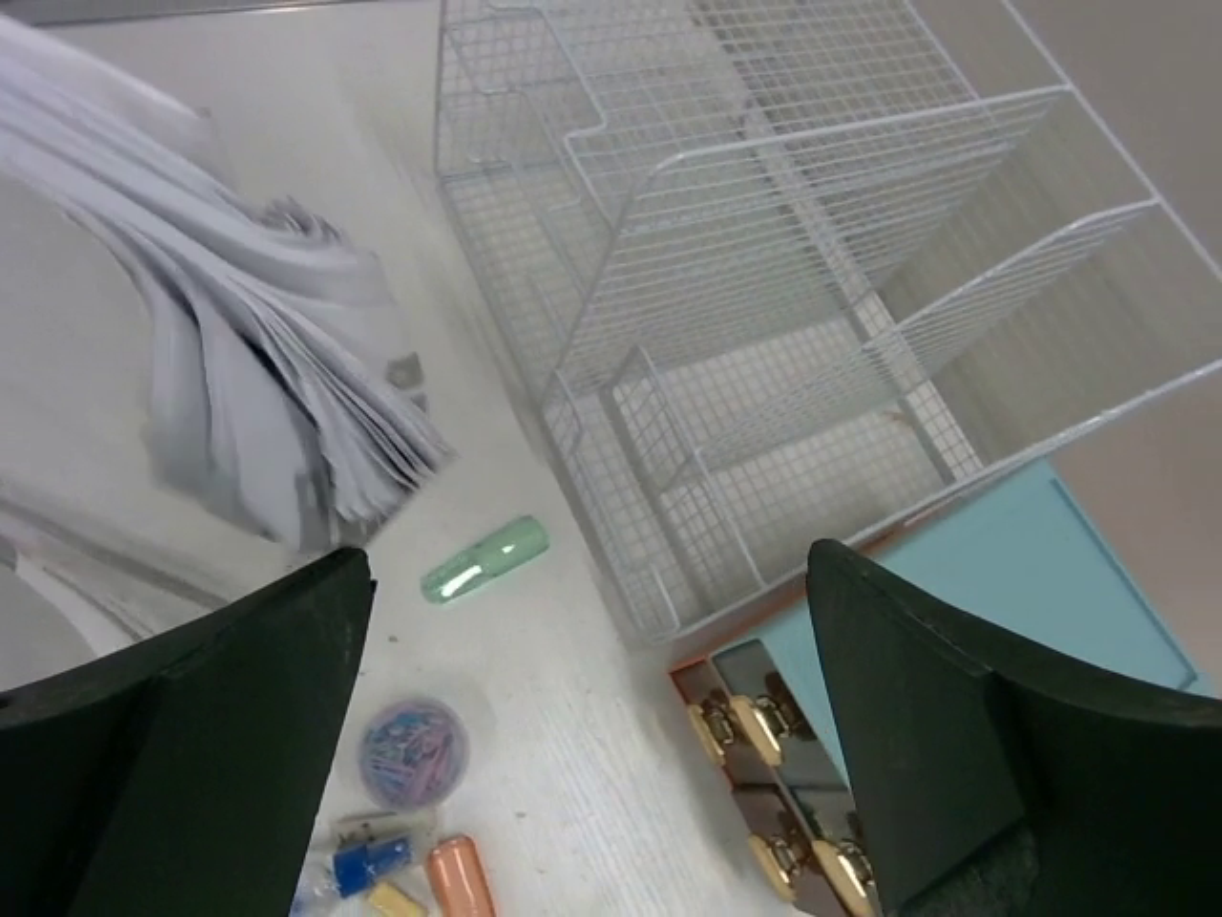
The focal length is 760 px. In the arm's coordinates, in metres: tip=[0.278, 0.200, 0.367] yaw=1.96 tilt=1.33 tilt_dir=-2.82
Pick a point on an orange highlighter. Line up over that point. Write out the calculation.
Orange highlighter: at (455, 870)
Going straight down, the gripper lands at: (455, 732)
Offset right in the image ≈ 0.009 m
Offset up in the image ≈ -0.068 m
Image right, in the arm's axes = (cos(yaw), sin(yaw)) = (cos(1.96), sin(1.96)) = (-0.379, 0.925)
Image up, in the arm's axes = (-sin(yaw), cos(yaw)) = (-0.925, -0.379)
Move = offset right × image right + offset up × image up = 0.009 × (-0.379, 0.925) + (-0.068) × (-0.925, -0.379) = (0.059, 0.034) m
Target = tip + move = (0.278, 0.200) + (0.059, 0.034) = (0.337, 0.234) m
Distance to move = √(0.059² + 0.034²) = 0.068 m
Lined up before moving (within 0.02 m)? 0.068 ≥ 0.02, so no
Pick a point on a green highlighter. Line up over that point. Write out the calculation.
Green highlighter: at (520, 543)
Going straight down, the gripper lands at: (455, 732)
Offset right in the image ≈ 0.034 m
Offset up in the image ≈ 0.121 m
Image right, in the arm's axes = (cos(yaw), sin(yaw)) = (cos(1.96), sin(1.96)) = (-0.379, 0.925)
Image up, in the arm's axes = (-sin(yaw), cos(yaw)) = (-0.925, -0.379)
Move = offset right × image right + offset up × image up = 0.034 × (-0.379, 0.925) + 0.121 × (-0.925, -0.379) = (-0.125, -0.014) m
Target = tip + move = (0.278, 0.200) + (-0.125, -0.014) = (0.153, 0.186) m
Distance to move = √((-0.125)² + (-0.014)²) = 0.126 m
Lined up before moving (within 0.02 m)? 0.126 ≥ 0.02, so no
